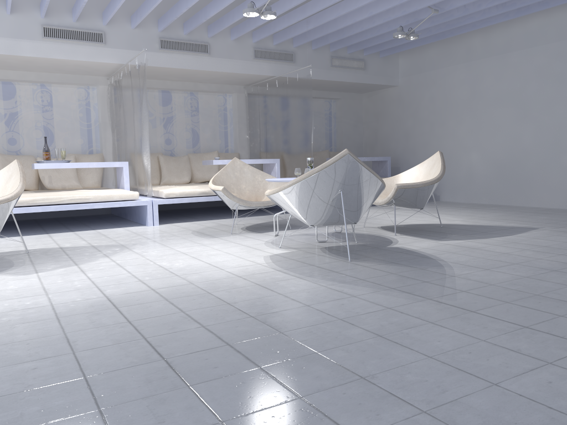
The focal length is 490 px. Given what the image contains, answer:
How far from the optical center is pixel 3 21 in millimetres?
5591

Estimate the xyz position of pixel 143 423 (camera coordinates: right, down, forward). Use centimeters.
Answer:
(-36, 55, 128)

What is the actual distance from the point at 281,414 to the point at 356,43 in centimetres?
742

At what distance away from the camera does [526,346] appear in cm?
174

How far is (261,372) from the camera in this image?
1580 mm

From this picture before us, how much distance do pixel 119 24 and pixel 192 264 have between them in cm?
423

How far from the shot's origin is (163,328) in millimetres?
2029

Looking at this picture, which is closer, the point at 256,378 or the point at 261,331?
the point at 256,378

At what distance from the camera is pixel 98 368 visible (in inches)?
64.7

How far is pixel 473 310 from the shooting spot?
2174 mm

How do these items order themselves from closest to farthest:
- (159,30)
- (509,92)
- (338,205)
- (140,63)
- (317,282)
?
(317,282) < (338,205) < (140,63) < (159,30) < (509,92)

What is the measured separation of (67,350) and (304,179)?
76.7 inches

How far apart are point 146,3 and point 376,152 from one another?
16.8 ft

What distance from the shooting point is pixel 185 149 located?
804cm

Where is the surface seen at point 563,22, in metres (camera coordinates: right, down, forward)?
(3.53, -2.39, 6.18)

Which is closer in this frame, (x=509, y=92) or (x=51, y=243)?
(x=51, y=243)

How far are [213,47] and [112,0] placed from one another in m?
1.61

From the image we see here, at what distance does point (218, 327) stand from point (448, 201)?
6.65m

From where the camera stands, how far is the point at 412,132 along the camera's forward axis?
853 cm

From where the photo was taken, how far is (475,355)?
1670mm

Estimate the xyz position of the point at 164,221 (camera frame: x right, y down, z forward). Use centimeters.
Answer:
(-147, 11, 606)

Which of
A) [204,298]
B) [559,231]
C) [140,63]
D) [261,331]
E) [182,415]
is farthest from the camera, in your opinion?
[140,63]

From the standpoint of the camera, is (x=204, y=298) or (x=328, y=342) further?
(x=204, y=298)
